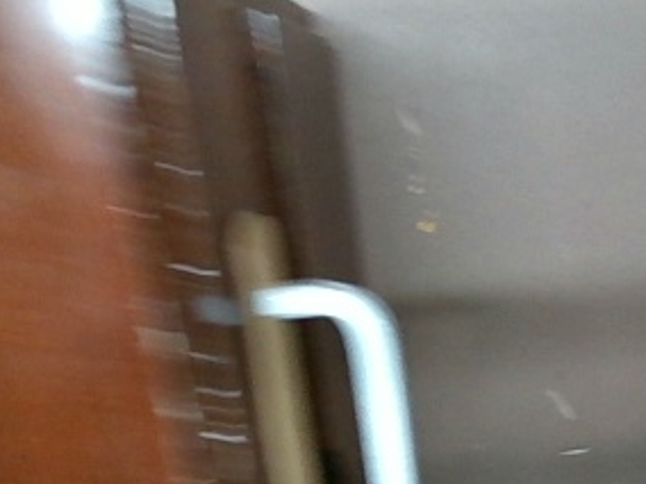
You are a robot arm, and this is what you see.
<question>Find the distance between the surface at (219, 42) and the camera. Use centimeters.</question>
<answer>About 22.8 centimeters</answer>
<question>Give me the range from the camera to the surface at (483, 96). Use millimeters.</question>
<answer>About 375 millimeters</answer>
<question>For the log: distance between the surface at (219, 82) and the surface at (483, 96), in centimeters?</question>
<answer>About 17.9 centimeters</answer>
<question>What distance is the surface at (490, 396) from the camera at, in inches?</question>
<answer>About 15.5 inches</answer>
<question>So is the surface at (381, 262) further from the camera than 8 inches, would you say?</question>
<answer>Yes</answer>
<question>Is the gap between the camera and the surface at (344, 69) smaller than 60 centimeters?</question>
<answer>Yes</answer>
